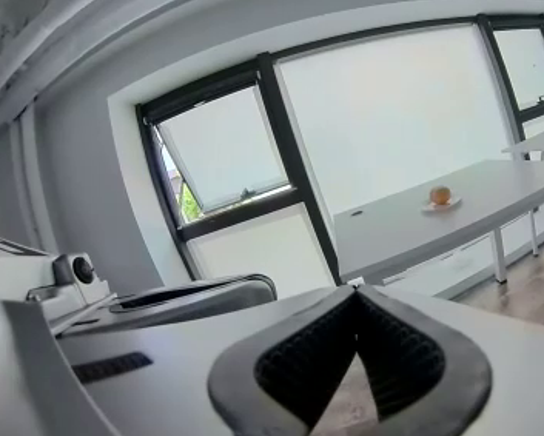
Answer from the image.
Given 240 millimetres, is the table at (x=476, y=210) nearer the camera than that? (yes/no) no
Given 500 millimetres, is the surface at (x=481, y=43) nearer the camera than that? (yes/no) no
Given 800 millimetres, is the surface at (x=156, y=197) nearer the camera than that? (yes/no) no
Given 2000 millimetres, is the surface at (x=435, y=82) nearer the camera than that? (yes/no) yes
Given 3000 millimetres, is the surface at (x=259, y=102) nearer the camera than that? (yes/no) yes
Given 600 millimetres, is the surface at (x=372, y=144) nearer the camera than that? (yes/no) no
